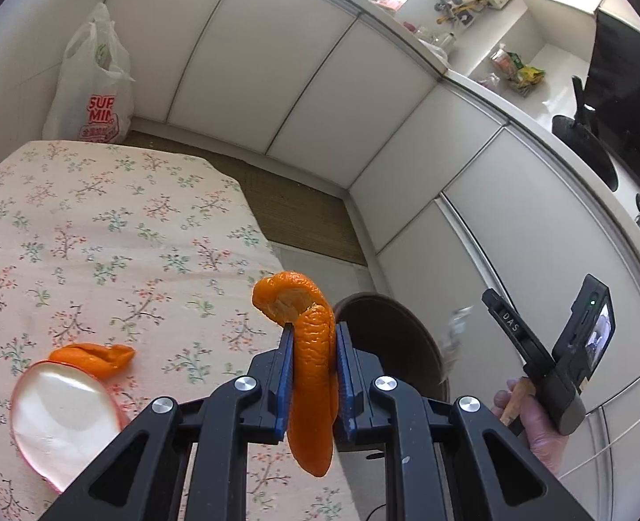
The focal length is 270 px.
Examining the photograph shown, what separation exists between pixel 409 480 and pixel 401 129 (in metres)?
1.124

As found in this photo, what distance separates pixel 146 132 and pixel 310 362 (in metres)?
1.055

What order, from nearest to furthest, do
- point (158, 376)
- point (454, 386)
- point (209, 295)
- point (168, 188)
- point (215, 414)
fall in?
point (215, 414), point (158, 376), point (209, 295), point (168, 188), point (454, 386)

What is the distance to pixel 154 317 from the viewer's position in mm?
250

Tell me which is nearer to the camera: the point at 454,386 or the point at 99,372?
the point at 99,372

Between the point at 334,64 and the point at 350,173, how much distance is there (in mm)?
482

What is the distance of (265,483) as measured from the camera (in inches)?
7.85

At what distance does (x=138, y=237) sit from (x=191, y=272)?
0.088m

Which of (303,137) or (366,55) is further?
(303,137)

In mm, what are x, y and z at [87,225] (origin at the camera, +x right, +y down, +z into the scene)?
(-296, -47, 251)

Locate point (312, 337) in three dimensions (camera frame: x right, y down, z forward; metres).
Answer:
(-0.003, 0.031, 0.108)

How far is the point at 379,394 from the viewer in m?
0.072

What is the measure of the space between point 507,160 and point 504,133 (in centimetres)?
9.5

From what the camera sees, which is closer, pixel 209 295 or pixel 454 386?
pixel 209 295

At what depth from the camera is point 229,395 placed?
7.0 cm

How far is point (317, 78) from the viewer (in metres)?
0.770

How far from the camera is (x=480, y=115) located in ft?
2.155

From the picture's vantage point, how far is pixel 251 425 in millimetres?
63

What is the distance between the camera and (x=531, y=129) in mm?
491

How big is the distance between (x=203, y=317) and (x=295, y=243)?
618 millimetres

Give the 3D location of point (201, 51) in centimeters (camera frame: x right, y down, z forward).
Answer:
(-36.4, -65.4, 60.1)

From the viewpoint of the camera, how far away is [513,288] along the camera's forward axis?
52.3 centimetres

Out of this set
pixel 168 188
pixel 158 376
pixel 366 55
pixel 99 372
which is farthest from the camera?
pixel 366 55
